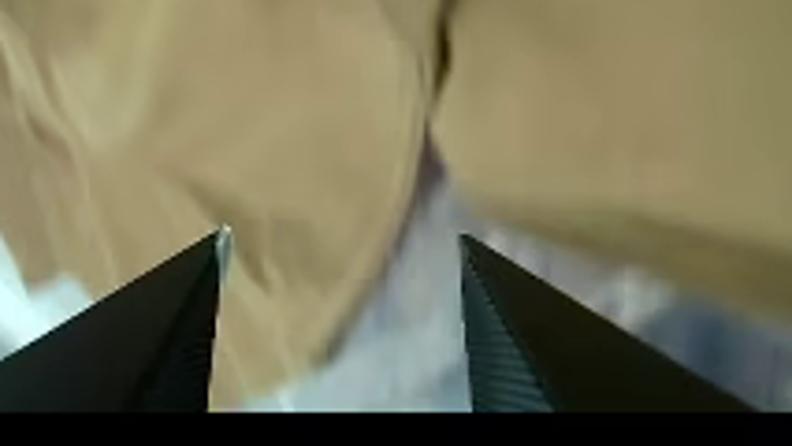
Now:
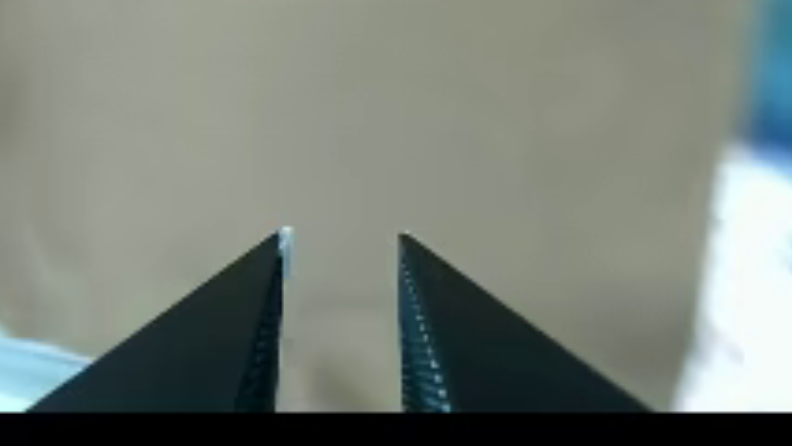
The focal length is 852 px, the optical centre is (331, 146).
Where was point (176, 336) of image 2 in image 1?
on the gripper
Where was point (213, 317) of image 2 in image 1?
on the gripper
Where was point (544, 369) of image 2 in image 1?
on the gripper
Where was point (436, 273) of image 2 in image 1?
on the gripper
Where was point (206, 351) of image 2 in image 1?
on the gripper
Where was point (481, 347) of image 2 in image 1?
on the gripper
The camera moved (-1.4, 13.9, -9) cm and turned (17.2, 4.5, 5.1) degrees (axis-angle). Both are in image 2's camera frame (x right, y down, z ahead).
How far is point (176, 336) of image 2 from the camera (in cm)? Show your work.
Match in image 1: it moves with the camera, so can't triangulate
Estimated depth ≈ 14.2 cm
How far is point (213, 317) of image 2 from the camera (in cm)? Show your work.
Match in image 1: it moves with the camera, so can't triangulate
Estimated depth ≈ 14.9 cm
